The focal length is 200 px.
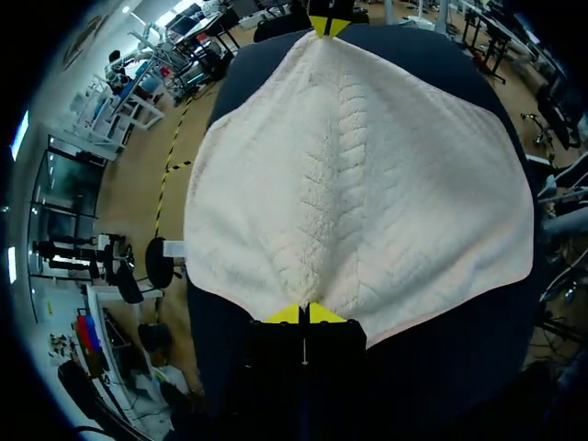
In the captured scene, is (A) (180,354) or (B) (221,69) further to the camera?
(B) (221,69)

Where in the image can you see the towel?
[357,175]

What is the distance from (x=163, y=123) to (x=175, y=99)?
344 millimetres

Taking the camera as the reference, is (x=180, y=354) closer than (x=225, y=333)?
No

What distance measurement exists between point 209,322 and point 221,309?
4.3cm

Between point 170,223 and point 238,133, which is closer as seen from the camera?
point 238,133

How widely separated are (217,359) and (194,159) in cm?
158.1

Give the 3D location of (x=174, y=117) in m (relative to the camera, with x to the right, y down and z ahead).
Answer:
(-1.505, -1.304, 1.656)

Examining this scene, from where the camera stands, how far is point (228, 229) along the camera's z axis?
232 mm

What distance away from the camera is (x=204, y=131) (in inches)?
55.72

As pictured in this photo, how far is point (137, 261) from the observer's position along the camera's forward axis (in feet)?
5.016

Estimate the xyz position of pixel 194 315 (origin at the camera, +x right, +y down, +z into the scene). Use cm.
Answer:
(-19.9, 16.3, 29.4)

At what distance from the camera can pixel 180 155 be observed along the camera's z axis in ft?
4.823

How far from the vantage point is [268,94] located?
0.239 m

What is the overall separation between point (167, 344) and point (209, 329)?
5.430 feet

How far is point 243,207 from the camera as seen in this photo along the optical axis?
0.738ft

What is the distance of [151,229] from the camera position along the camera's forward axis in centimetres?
148.2

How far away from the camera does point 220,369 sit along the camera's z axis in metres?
0.261
